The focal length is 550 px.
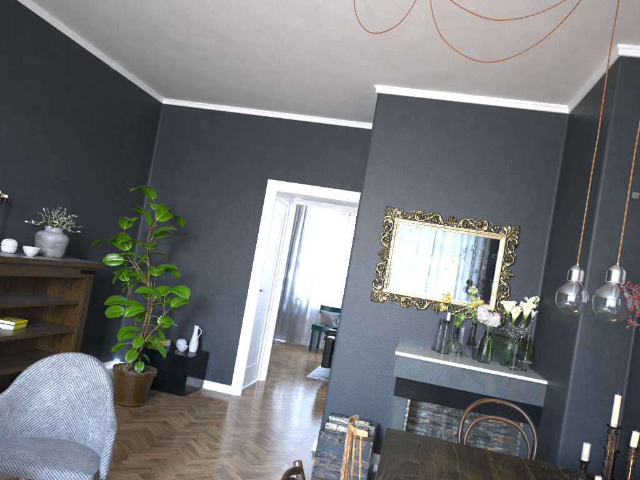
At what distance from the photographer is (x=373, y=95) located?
4818 mm

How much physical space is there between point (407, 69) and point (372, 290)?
67.7 inches

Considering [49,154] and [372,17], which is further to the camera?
[49,154]

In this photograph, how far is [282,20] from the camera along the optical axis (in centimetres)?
364

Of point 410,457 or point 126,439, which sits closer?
point 410,457

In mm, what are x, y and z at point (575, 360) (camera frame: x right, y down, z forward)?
(1449, 631, 3138)

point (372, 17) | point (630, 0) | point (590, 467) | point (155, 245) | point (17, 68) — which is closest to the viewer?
point (630, 0)

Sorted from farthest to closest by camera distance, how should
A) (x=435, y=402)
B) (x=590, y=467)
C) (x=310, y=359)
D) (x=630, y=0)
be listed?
1. (x=310, y=359)
2. (x=435, y=402)
3. (x=590, y=467)
4. (x=630, y=0)

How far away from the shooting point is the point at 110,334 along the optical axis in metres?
5.88

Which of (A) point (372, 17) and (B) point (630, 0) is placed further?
(A) point (372, 17)

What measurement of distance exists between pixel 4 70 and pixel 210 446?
3082 mm

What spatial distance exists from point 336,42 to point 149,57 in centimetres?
191

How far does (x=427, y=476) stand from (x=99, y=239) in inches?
153

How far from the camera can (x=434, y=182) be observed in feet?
14.6

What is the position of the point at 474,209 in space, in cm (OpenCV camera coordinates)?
(121, -31, 436)

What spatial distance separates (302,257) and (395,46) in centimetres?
690

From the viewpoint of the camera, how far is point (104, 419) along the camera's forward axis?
8.58 feet

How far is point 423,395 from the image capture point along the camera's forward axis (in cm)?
377

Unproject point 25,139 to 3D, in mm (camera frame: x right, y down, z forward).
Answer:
(-2244, -833, 4229)

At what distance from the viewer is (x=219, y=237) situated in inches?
233

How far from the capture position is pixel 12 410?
2608mm

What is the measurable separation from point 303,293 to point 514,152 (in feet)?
21.3

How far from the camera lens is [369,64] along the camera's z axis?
4.12 meters
